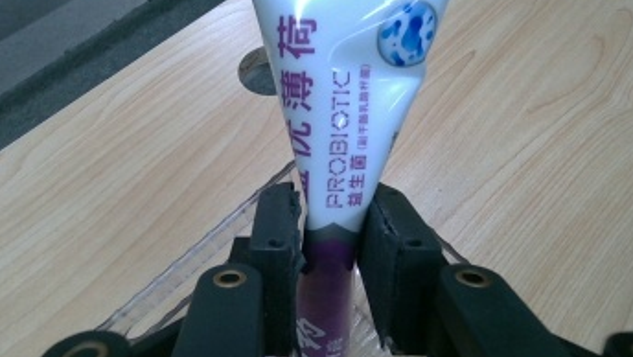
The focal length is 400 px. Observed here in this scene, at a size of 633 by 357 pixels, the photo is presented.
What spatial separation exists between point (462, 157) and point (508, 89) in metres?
0.069

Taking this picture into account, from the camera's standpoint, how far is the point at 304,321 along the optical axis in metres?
0.094

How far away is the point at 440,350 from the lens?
0.240ft

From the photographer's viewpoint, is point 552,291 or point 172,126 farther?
point 172,126

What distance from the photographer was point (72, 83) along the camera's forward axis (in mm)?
1068

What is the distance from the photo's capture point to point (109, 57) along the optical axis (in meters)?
1.120

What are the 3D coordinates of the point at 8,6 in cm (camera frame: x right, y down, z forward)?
(-98.0, -54.8, 121.1)

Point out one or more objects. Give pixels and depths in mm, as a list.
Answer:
- white-and-purple toothpaste tube [343,91]: 77 mm

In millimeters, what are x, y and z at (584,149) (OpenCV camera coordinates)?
(167, -18, 262)

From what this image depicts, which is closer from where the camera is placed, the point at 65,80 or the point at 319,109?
the point at 319,109

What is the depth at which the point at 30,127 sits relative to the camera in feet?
3.266

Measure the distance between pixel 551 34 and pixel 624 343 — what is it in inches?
12.37

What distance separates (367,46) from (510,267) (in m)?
0.192

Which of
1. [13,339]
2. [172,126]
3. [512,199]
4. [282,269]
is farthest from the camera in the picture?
[172,126]

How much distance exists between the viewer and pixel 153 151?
25.6 centimetres

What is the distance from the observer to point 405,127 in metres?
0.269

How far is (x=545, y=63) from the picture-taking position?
0.980ft

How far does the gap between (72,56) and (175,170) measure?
44.09 inches
